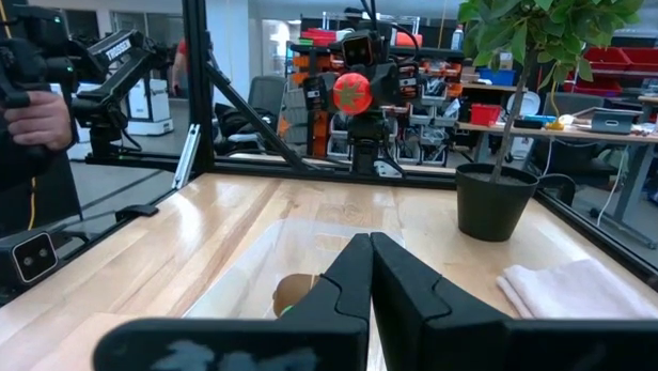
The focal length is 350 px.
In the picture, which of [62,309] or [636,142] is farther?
[636,142]

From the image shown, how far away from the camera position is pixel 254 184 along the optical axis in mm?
720

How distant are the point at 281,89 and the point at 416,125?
0.93 metres

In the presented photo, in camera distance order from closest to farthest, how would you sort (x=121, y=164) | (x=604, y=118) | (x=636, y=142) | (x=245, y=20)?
(x=121, y=164) → (x=604, y=118) → (x=636, y=142) → (x=245, y=20)

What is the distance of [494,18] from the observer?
0.39 meters

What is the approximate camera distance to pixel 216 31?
15.657 ft

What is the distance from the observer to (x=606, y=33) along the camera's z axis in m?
0.36

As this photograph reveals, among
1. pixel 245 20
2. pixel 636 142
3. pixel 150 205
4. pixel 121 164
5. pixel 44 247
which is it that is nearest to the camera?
pixel 44 247

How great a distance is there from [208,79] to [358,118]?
1.050ft

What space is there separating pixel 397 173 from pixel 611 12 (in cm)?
46.4

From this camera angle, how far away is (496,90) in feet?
11.35

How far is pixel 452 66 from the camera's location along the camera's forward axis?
6.918 feet

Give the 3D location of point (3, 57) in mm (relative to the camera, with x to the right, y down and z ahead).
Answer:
(-360, -142, 386)

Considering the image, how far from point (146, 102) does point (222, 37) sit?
4.450 feet

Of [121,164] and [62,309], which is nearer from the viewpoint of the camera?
[62,309]

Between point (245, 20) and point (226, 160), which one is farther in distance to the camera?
point (245, 20)

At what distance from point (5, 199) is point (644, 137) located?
3.73m

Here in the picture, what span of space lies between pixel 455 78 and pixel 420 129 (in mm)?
377

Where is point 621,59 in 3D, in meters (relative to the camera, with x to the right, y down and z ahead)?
(3.048, -1.316, 3.516)

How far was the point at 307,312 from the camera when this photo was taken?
0.190ft

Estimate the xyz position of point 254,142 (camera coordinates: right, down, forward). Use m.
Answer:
(-0.434, -0.250, 2.028)

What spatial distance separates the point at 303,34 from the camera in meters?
2.61

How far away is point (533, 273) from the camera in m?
0.41
